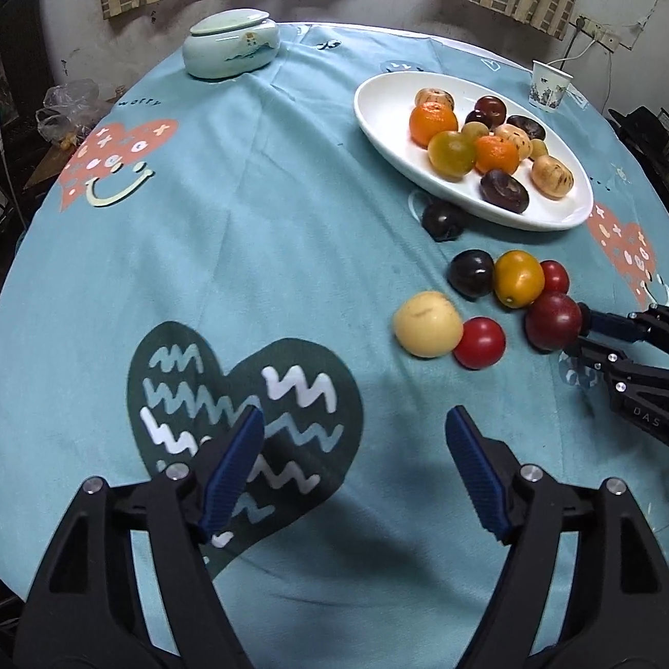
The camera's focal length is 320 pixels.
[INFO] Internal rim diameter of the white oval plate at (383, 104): 9.3 inches
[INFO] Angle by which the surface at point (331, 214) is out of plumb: 90 deg
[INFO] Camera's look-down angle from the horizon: 69 deg
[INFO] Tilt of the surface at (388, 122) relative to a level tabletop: 18 deg
